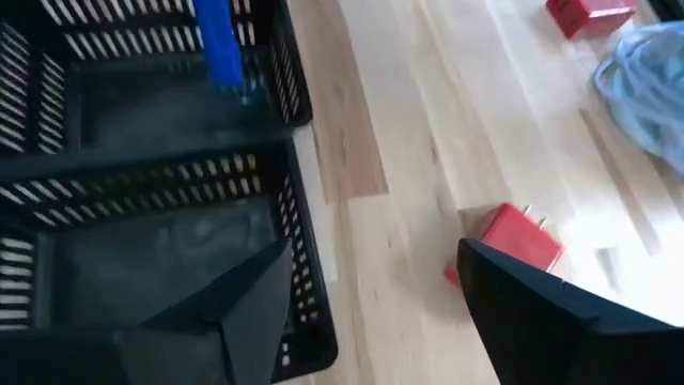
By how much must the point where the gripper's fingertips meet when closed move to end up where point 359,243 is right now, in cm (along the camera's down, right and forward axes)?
(1.3, -0.4, 10.7)

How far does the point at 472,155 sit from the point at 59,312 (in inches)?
10.51

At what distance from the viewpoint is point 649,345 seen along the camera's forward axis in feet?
0.153

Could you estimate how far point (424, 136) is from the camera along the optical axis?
0.251 meters

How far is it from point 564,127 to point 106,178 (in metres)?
0.309

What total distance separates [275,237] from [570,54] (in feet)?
0.975

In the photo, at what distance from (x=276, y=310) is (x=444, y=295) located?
15.1 centimetres

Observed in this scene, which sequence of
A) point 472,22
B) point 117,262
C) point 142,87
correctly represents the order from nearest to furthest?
point 117,262, point 142,87, point 472,22

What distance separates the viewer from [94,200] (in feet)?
0.580

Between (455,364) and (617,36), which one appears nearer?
(455,364)

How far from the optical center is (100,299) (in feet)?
0.603

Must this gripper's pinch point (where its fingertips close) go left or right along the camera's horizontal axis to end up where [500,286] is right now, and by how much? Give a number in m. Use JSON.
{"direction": "right", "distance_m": 0.025}

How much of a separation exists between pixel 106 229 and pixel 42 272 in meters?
0.035

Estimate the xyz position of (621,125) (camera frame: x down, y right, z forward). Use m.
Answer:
(-0.054, 0.221, 0.278)

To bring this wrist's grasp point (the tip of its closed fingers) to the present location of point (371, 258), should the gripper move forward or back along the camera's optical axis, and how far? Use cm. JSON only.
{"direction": "forward", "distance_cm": 10.4}

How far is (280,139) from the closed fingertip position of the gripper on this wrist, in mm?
89

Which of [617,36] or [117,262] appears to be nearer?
[117,262]

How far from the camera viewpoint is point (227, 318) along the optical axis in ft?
0.199

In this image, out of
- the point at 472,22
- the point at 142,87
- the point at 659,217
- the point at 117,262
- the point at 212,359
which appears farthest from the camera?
the point at 472,22

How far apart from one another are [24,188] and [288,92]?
5.33 inches

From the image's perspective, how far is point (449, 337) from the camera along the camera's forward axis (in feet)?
0.669

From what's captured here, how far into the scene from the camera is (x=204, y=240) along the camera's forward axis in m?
0.202

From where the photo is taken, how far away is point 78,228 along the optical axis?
0.191m

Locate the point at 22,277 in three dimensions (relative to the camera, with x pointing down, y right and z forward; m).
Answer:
(0.043, -0.164, 0.173)

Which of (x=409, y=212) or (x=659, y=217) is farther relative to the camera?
(x=659, y=217)

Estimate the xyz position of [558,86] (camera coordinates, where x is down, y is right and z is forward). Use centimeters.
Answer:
(-8.9, 17.5, 28.7)

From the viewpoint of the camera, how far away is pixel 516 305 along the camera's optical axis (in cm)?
7.6
